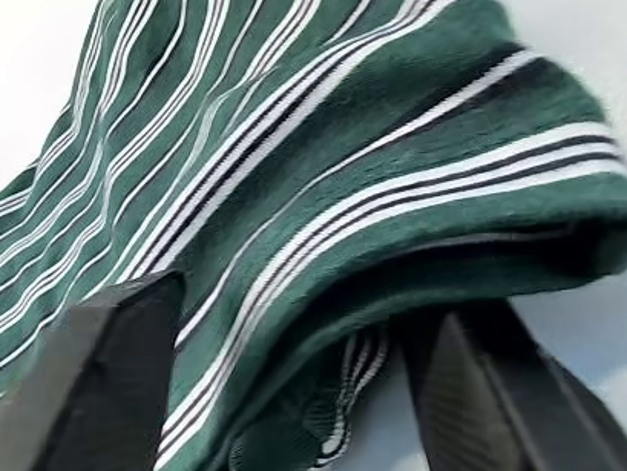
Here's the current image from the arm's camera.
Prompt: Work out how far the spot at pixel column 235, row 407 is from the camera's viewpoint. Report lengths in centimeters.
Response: 10

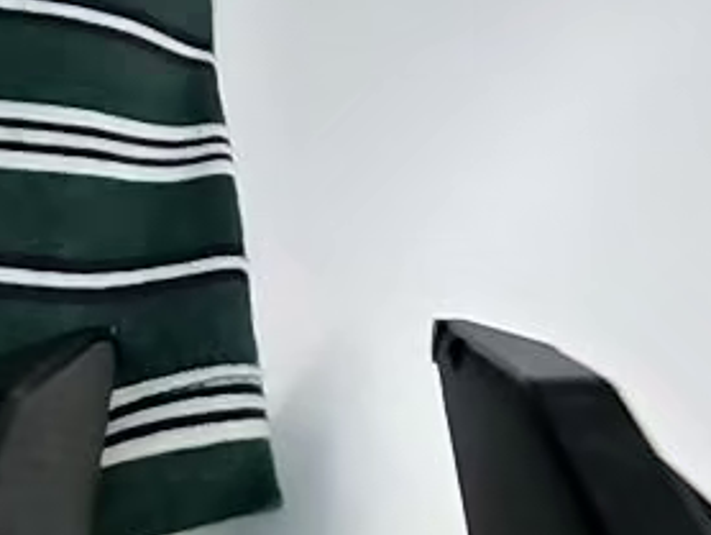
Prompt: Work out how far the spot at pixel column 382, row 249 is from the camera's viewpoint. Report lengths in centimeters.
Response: 13

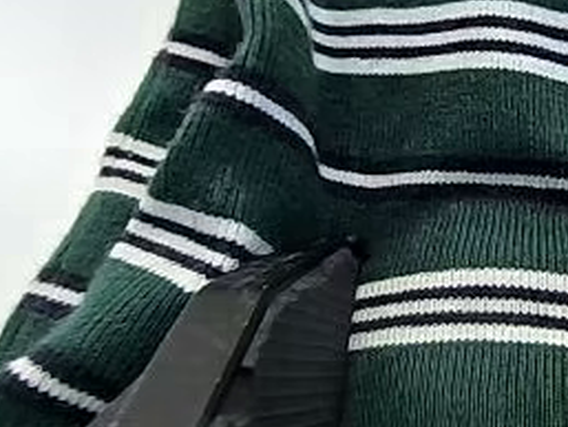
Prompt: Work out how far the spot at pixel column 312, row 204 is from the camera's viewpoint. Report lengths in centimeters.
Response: 10

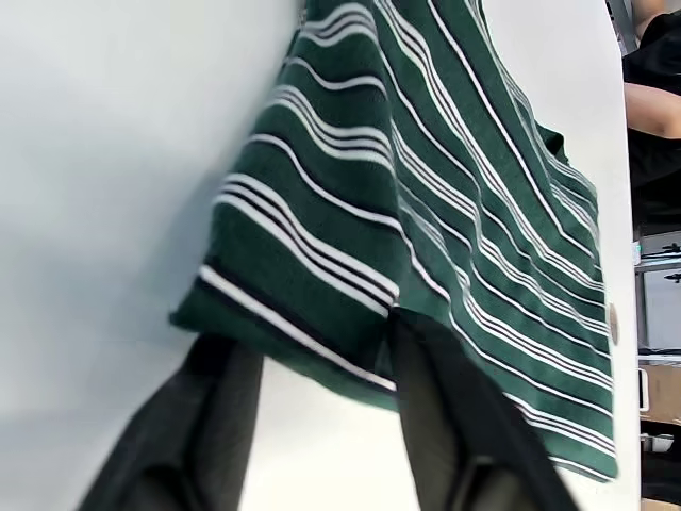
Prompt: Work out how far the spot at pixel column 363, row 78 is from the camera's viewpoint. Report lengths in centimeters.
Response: 11

